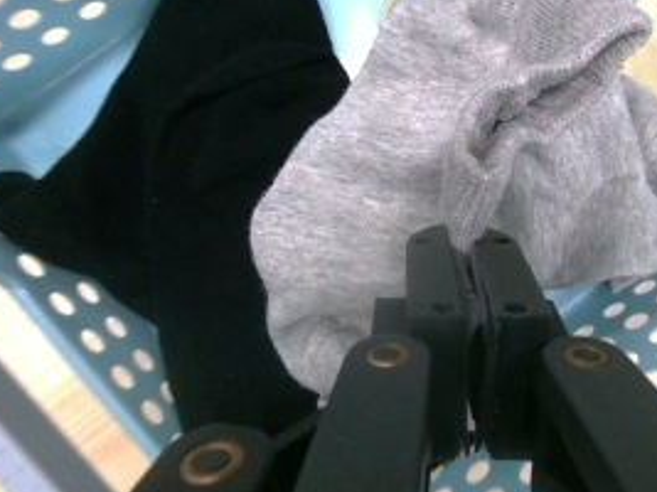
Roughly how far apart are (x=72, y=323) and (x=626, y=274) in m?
0.175

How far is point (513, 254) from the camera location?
0.096m

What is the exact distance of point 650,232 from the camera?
15.8 centimetres

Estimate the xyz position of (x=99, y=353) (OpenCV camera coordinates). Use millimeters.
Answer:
(-71, 34, 181)

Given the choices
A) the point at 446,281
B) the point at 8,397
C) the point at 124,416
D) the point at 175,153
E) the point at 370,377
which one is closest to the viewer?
the point at 370,377

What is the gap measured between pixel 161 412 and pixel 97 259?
0.183 feet

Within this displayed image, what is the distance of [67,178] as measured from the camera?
0.592 ft

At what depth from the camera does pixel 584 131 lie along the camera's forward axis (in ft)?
0.567

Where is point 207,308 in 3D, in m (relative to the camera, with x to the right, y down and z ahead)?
(-0.043, 0.023, 0.203)

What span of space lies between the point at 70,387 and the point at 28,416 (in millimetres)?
84

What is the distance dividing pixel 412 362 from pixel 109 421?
0.192m

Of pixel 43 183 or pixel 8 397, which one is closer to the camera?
pixel 8 397

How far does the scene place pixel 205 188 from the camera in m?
0.197

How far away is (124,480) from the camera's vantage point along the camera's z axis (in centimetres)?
22.8

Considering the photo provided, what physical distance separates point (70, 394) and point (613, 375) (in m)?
0.216

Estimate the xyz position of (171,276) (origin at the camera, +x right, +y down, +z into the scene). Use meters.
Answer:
(-0.054, 0.011, 0.198)

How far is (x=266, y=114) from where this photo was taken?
0.190m

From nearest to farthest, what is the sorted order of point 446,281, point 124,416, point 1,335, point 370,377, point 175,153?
point 370,377 → point 446,281 → point 124,416 → point 175,153 → point 1,335

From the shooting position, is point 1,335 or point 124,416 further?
point 1,335

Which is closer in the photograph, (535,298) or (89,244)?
(535,298)

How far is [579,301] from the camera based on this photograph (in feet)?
0.673

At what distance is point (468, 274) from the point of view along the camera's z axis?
0.100 metres

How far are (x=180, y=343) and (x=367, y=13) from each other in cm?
14.0
